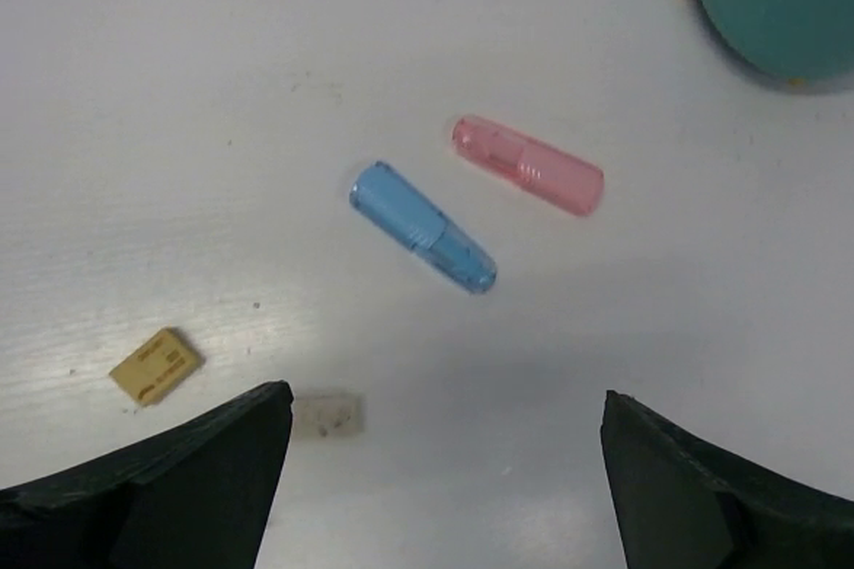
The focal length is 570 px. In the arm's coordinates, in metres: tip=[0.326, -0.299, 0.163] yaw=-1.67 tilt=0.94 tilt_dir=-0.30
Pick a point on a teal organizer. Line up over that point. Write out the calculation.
Teal organizer: at (796, 29)
Going straight down, the gripper lands at: (382, 377)
Error right in the image ≈ 0.199 m
Error up in the image ≈ 0.176 m
Image right, in the arm's axes = (cos(yaw), sin(yaw)) = (cos(-1.67), sin(-1.67)) = (-0.099, -0.995)
Image up, in the arm's axes = (-sin(yaw), cos(yaw)) = (0.995, -0.099)
Move = error right * image right + error up * image up = 0.199 * (-0.099, -0.995) + 0.176 * (0.995, -0.099) = (0.155, -0.215) m
Target = tip + move = (0.326, -0.299) + (0.155, -0.215) = (0.481, -0.514) m
Distance to move = sqrt(0.155^2 + (-0.215)^2) = 0.265 m
Already lined up (within 0.02 m)? 0.265 >= 0.02, so no
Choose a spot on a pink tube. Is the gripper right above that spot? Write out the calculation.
Pink tube: at (547, 172)
Going straight down, the gripper lands at: (382, 377)
Error right in the image ≈ 0.084 m
Error up in the image ≈ 0.108 m
Image right, in the arm's axes = (cos(yaw), sin(yaw)) = (cos(-1.67), sin(-1.67)) = (-0.099, -0.995)
Image up, in the arm's axes = (-sin(yaw), cos(yaw)) = (0.995, -0.099)
Move = error right * image right + error up * image up = 0.084 * (-0.099, -0.995) + 0.108 * (0.995, -0.099) = (0.099, -0.094) m
Target = tip + move = (0.326, -0.299) + (0.099, -0.094) = (0.425, -0.393) m
Distance to move = sqrt(0.099^2 + (-0.094)^2) = 0.137 m
Lined up (within 0.02 m)? 0.137 >= 0.02, so no
